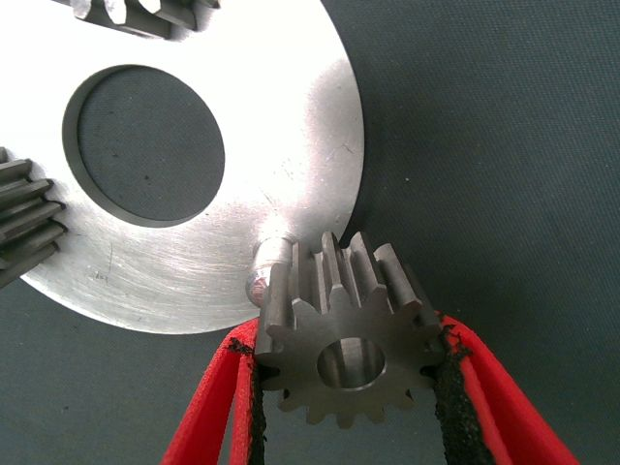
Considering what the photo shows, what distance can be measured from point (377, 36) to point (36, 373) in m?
0.19

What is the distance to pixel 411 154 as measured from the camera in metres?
0.12

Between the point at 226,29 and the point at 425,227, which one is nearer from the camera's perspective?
the point at 226,29

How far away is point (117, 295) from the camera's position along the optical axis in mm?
133

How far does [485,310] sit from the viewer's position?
0.15 metres

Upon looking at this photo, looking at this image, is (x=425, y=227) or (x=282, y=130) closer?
(x=282, y=130)

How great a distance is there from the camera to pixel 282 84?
0.11 meters

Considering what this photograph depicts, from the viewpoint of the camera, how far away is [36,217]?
11.0cm

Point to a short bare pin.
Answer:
(263, 273)

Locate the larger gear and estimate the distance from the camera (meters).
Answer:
(339, 325), 0.076 meters

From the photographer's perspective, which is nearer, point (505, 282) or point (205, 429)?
point (205, 429)

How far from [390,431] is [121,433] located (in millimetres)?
124

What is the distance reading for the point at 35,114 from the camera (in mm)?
111

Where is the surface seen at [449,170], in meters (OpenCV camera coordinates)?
(0.045, -0.020, 0.127)

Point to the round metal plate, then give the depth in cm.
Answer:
[291,116], 11.2 cm

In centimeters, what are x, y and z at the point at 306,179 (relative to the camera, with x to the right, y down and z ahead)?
(-0.3, -1.5, 11.9)

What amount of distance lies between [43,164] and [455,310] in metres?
0.15

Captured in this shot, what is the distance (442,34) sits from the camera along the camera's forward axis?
0.11 metres

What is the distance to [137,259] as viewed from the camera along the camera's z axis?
12.8 centimetres

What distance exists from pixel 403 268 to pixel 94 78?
10.5 cm
